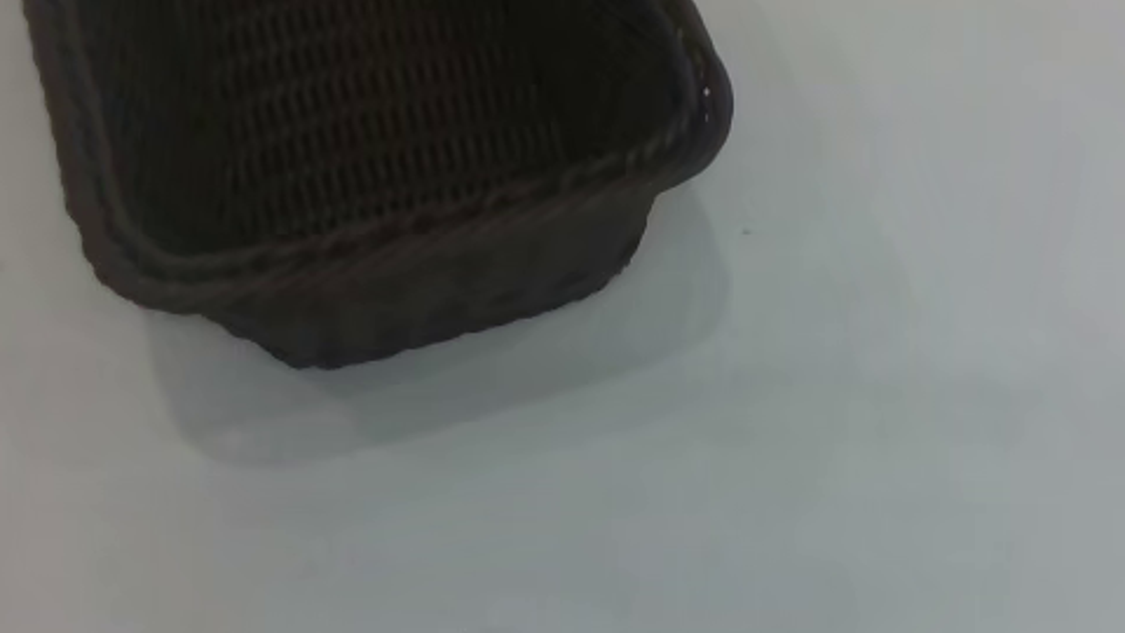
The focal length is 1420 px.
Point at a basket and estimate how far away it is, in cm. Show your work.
Pixel: (406, 282)
Edge pixels: (48, 113), (732, 113)
Apparent span = 732 − 48 = 684 px
Physical span ≈ 20.3 cm
Depth = focal length × physical span / apparent span = 1420 × 20.3 / 684 = 42.1 cm
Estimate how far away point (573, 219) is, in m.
0.431
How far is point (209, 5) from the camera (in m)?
0.583
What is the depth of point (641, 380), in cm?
51.3
